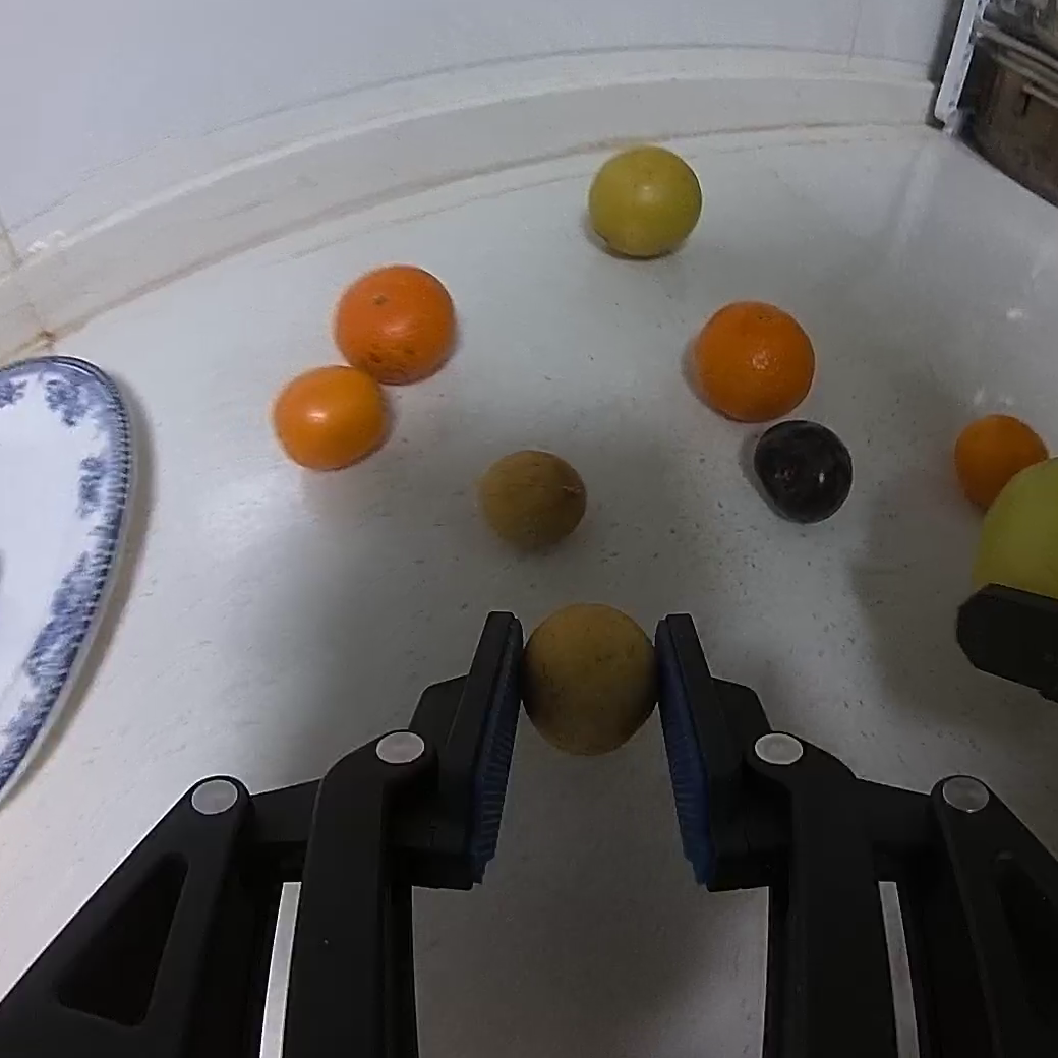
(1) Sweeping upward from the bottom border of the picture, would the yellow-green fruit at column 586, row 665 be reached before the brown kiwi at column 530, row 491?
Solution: yes
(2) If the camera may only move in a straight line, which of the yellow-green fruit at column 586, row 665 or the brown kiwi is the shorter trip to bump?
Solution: the yellow-green fruit
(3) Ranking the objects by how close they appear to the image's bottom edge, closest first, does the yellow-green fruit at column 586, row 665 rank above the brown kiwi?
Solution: yes
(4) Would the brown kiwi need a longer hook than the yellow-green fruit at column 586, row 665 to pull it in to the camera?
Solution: yes
